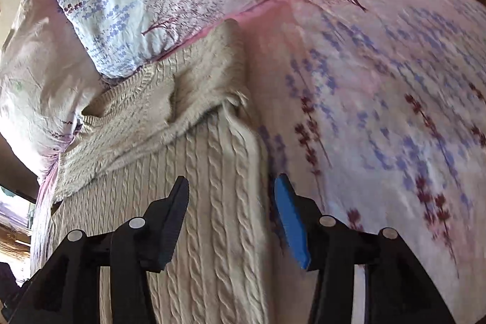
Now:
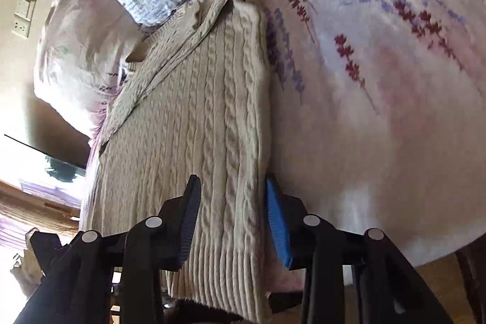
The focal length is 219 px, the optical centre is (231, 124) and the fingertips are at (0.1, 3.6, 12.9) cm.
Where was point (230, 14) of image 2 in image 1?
[215, 117]
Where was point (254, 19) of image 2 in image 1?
[253, 151]
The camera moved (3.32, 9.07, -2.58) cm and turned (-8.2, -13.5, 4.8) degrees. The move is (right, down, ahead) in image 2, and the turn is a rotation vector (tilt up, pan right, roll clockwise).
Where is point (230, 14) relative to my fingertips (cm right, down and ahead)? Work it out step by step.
Same point in image 1: (215, 117)
Lens distortion: too large to triangulate
Estimated depth ~ 22.9 cm
Right of the camera ~ -0.1 cm
Down from the camera ~ -12.6 cm
From the fingertips = (right, down, depth) - fingertips = (-0.1, -12.6, 22.9) - (0.1, 3.6, 12.9) = (-0.2, -16.2, 10.0) cm
Between the fingers? no
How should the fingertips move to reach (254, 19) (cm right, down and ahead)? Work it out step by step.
Same point in image 1: (253, 151)
Lens distortion: too large to triangulate
Estimated depth ~ 18.2 cm
Right of the camera ~ 2.1 cm
Down from the camera ~ -9.6 cm
From the fingertips = (right, down, depth) - fingertips = (2.1, -9.6, 18.2) - (0.1, 3.6, 12.9) = (2.0, -13.2, 5.3) cm
Between the fingers? no
